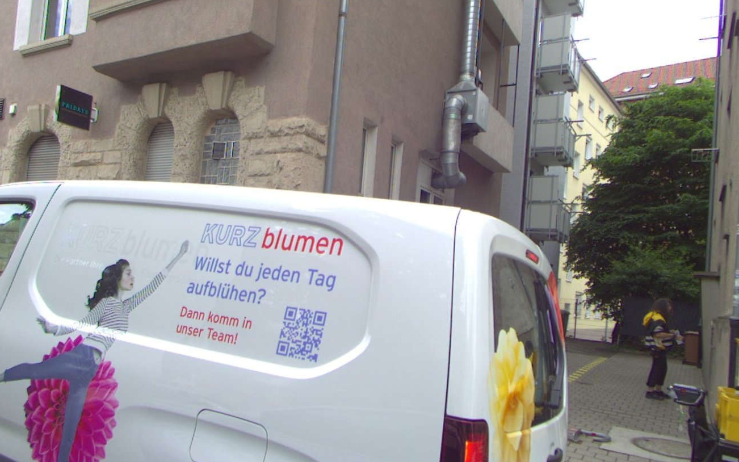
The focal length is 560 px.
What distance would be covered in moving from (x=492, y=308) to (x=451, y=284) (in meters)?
0.23

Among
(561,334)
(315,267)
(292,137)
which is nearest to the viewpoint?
(315,267)

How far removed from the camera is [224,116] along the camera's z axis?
871cm

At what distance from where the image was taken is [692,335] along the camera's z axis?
16464 millimetres

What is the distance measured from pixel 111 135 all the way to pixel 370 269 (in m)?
9.66

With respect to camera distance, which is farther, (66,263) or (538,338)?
(66,263)

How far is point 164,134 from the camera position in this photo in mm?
9550

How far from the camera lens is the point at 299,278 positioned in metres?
1.81

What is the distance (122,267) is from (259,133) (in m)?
6.09

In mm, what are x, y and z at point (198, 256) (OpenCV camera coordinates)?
(-632, 93, 2035)

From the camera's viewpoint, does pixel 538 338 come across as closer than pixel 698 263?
Yes

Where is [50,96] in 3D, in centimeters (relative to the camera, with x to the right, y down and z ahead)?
(-630, -254, 1087)

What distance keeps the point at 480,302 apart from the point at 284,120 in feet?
21.8

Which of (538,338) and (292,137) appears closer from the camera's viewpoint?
(538,338)

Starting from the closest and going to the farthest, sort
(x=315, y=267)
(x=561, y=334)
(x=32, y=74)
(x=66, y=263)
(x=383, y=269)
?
(x=383, y=269)
(x=315, y=267)
(x=561, y=334)
(x=66, y=263)
(x=32, y=74)

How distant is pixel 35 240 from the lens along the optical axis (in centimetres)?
243

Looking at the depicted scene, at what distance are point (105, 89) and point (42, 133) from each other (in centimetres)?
207

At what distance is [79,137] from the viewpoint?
33.7 feet

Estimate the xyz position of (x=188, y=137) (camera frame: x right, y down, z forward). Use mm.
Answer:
(-2869, -1413, 8785)

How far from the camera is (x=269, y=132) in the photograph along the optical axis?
25.9 ft

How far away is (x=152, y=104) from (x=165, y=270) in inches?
314

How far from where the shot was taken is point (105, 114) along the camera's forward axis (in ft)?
32.7

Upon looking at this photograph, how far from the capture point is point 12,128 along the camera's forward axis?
37.7 ft
